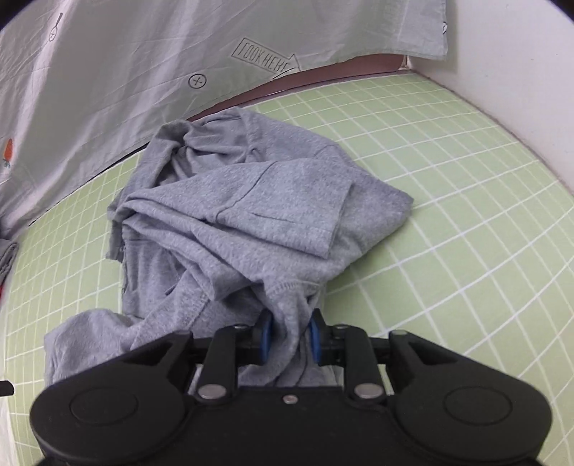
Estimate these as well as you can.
- Is point (469, 250) nearer the camera than point (139, 76), or is it the reverse?
- point (469, 250)
- distance camera point (97, 85)
Use cm.
- 30.3 cm
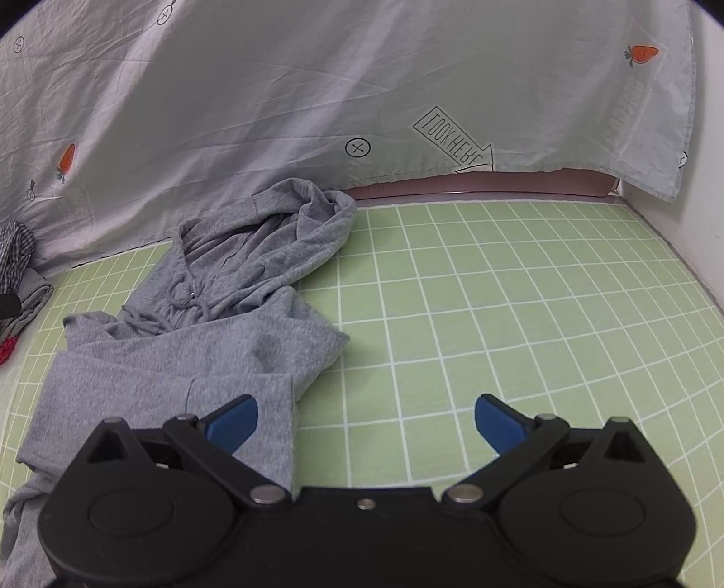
- Is point (117, 340) nearer the camera than point (430, 62), or is it the reverse?
- point (117, 340)
- distance camera point (493, 245)
Use cm.
- 35.2 cm
